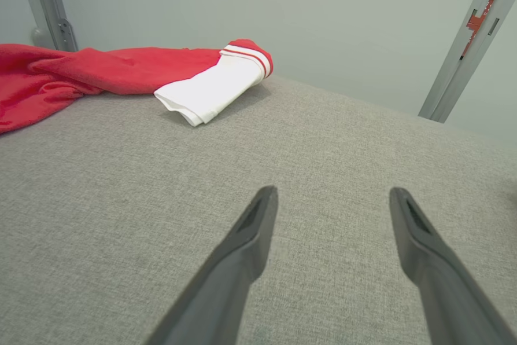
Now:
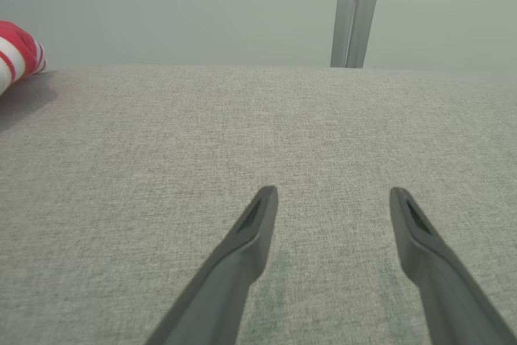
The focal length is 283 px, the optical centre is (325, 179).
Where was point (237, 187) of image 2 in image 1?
[377, 173]
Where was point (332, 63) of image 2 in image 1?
[419, 113]
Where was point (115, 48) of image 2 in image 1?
hidden
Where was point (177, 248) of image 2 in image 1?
[350, 191]
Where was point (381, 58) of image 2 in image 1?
[464, 116]
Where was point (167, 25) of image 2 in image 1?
[309, 52]
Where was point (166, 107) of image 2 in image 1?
[334, 118]
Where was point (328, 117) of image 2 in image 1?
[429, 150]
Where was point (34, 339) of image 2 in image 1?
[293, 206]
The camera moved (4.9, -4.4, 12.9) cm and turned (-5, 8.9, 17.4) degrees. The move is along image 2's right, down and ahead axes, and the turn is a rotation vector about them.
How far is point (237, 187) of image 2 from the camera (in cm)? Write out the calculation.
Same point in image 1: (377, 173)
Lens distortion: small
Corrected for the turn = (377, 173) rotated by (5, -8.9, -17.4) degrees = (325, 140)
Disparity in x = 325 - 237 = 88 px
Pixels from centre = 325 - 325 = 0 px
Depth = (focal length * move right - pixels from centre * move ahead) / disparity = (283 * 4.9 - 0 * 12.9) / 88 = (1386.7 - 0) / 88 = 1386.7 / 88 = 15.8 cm
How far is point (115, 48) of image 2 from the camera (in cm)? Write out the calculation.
Same point in image 1: hidden, so can't triangulate
Depth ≈ 51.7 cm
